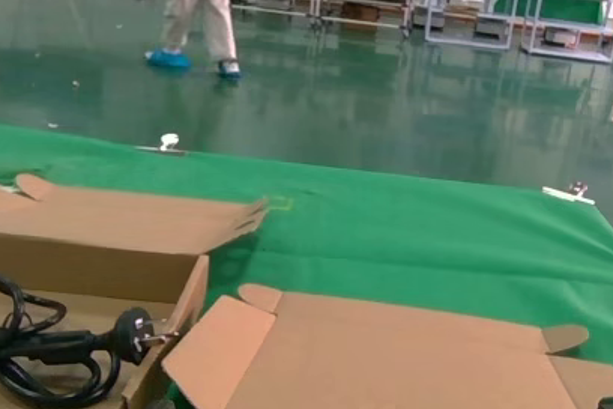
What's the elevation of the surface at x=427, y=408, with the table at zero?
approximately 1.6 inches
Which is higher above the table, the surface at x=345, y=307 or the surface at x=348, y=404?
the surface at x=348, y=404
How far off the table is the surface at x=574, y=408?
approximately 1.5 inches
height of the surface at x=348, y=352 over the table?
approximately 1.1 inches
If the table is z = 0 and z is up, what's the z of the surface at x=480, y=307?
approximately 0.0 inches
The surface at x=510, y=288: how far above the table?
approximately 0.0 inches
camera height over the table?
approximately 12.4 inches
